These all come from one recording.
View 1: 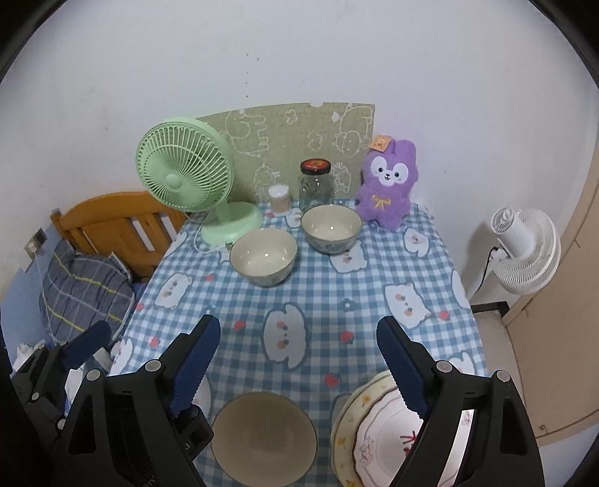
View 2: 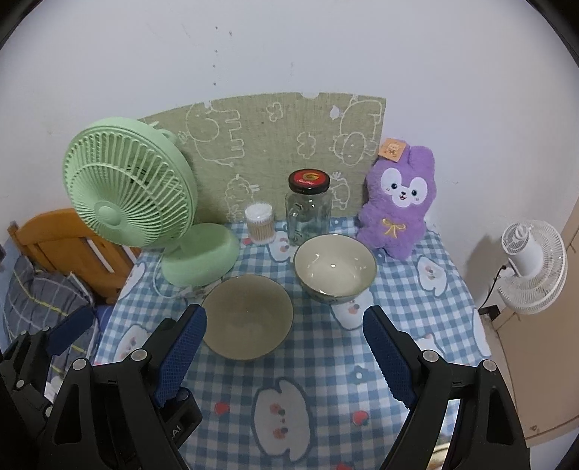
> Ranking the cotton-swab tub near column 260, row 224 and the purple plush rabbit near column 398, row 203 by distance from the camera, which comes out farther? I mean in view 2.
The cotton-swab tub.
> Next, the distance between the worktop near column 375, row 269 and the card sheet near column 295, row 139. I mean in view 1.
Approximately 365 mm.
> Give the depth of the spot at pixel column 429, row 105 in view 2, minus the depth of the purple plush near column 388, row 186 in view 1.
-145 mm.
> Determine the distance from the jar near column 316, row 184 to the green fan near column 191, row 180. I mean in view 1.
Approximately 274 mm.
